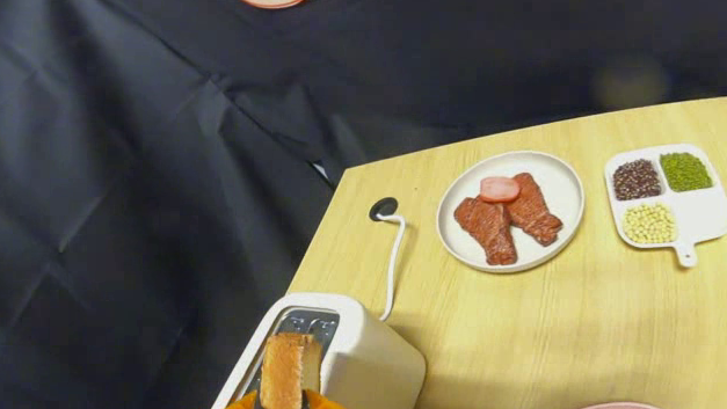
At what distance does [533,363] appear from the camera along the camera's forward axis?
12.89 inches

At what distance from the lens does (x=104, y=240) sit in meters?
0.658

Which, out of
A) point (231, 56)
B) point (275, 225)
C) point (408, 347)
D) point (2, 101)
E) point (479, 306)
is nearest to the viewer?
point (408, 347)

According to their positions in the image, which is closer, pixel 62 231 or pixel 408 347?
pixel 408 347

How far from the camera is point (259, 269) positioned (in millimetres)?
949

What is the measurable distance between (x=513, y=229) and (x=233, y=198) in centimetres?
69.6

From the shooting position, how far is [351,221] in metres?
0.680

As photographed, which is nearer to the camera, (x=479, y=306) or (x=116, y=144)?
(x=479, y=306)

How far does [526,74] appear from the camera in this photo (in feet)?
2.001

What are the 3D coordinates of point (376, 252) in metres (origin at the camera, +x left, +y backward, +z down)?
(-0.021, -0.590, 0.084)

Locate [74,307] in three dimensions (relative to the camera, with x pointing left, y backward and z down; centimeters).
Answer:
(57.1, -57.5, 23.1)

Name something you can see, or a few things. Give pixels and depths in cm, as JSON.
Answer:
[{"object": "white toaster", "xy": [371, 364], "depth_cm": 29.1}, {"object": "wooden table", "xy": [574, 329], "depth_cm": 32.8}]

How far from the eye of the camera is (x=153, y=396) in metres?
0.653

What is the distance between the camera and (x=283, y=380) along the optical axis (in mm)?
125

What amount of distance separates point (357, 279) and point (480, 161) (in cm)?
27.7

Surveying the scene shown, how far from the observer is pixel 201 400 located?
737 mm

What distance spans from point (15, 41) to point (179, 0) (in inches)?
16.48

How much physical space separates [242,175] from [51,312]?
1.952 ft
